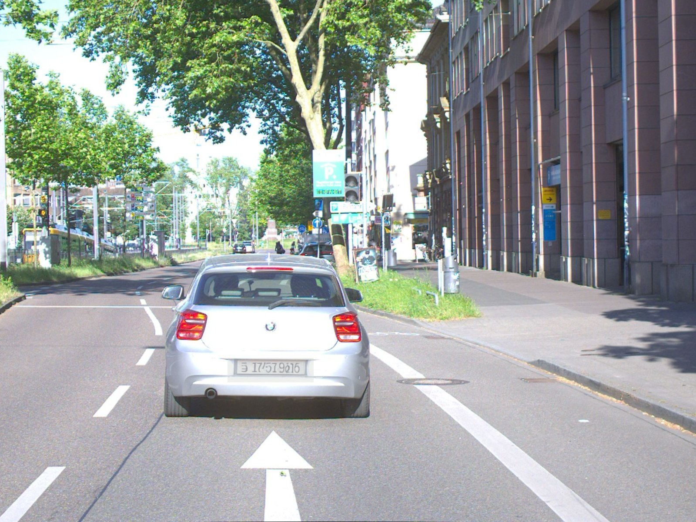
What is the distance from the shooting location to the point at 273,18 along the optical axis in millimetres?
60736

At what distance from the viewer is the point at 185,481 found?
948 centimetres

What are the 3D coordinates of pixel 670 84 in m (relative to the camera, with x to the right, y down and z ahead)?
(7.27, -3.97, 33.83)

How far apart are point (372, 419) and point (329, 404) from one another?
0.75 m

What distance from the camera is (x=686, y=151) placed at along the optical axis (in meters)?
30.3

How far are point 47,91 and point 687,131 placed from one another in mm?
33082

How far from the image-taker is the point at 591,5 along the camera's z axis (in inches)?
1616

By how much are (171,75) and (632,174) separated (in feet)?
79.4

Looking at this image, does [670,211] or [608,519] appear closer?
[608,519]

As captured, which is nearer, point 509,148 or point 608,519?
point 608,519

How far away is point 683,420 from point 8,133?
48357 millimetres

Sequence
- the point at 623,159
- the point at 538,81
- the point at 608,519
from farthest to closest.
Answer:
the point at 538,81
the point at 623,159
the point at 608,519

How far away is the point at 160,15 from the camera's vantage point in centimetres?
5230

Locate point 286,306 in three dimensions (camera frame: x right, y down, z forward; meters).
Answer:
(-0.49, 0.36, 11.91)

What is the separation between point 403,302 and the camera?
1230 inches

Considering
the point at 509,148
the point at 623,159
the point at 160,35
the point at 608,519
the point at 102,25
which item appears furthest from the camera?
the point at 509,148

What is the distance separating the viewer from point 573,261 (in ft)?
161

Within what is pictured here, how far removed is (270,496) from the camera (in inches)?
355

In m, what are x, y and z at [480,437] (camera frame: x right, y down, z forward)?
(1.05, 1.40, 11.89)

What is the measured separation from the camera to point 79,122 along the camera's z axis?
218ft

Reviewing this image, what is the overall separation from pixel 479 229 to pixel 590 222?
30.1 meters

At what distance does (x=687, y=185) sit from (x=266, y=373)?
20.0 metres
